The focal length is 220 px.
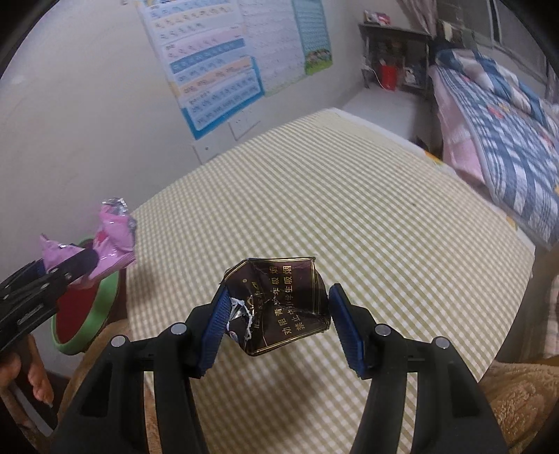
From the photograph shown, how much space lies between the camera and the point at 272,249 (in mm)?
246

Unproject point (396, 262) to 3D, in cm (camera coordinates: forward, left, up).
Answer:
(20.3, -12.3, -2.8)

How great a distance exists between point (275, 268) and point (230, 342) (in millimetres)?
125

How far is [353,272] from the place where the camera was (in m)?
0.21

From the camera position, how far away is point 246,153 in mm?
381

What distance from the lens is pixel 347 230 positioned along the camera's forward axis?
239mm

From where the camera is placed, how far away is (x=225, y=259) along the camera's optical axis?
9.88 inches

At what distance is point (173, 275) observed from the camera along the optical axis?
25.2 cm

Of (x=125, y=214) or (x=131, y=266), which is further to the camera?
(x=131, y=266)

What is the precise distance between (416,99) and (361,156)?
6.659ft

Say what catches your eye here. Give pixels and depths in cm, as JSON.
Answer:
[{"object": "crushed dark pack", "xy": [280, 307], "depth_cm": 11.2}]

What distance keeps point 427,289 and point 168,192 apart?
0.44 metres

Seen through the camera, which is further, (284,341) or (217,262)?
(217,262)

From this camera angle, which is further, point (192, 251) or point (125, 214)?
point (192, 251)

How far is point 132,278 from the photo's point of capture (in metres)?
0.26

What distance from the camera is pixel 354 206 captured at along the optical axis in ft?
0.85

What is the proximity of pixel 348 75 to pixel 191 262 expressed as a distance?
1894 millimetres

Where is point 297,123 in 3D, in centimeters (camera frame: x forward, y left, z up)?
(42.2, -3.8, 24.7)
